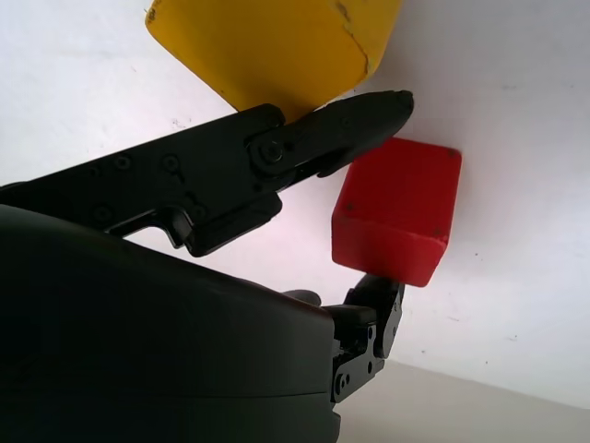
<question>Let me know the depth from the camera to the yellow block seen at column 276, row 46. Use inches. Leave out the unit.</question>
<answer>3.5</answer>
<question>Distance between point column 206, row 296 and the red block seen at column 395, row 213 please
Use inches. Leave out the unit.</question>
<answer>3.9</answer>
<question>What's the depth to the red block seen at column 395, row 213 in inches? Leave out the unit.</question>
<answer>5.7</answer>
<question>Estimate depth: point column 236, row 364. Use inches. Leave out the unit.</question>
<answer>2.6</answer>
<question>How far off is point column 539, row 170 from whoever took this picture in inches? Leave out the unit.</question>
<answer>6.1</answer>
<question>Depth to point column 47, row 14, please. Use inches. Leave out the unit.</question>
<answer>6.8</answer>
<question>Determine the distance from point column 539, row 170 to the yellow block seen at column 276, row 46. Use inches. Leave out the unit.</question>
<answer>5.0</answer>
